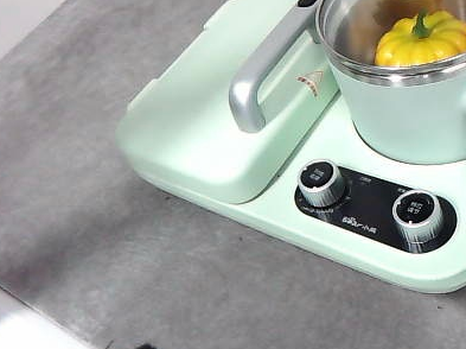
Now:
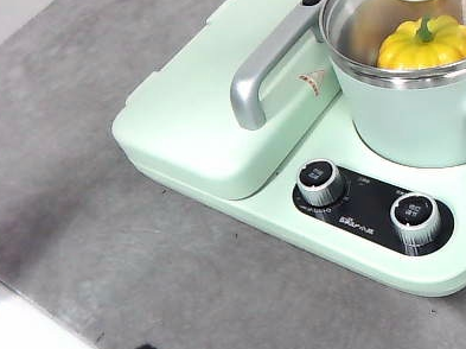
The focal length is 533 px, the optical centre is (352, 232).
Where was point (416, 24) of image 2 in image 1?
[412, 21]
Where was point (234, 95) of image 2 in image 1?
[232, 99]
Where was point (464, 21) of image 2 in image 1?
[460, 16]
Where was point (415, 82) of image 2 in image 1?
[413, 78]
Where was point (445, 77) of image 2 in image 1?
[443, 72]
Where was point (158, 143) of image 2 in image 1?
[159, 149]
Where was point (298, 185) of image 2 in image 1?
[299, 187]
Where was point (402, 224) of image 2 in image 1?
[404, 222]
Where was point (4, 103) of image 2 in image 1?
[7, 116]
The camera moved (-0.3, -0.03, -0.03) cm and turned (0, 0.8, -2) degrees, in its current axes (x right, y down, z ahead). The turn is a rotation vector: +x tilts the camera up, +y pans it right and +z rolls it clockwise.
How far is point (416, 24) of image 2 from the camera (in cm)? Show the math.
Match in image 1: (412, 21)
Lens distortion: small
Corrected for the turn = (412, 21) rotated by (0, -0.8, 2) degrees = (412, 23)
Disparity in x = 412 − 416 = -4 px, too small to triangulate
Depth ≈ 43.2 cm
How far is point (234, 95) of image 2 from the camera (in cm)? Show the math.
Match in image 1: (232, 99)
Lens distortion: small
Corrected for the turn = (232, 99) rotated by (0, -0.8, 2) degrees = (229, 94)
Disparity in x = 229 − 234 = -5 px, too small to triangulate
Depth ≈ 41.7 cm
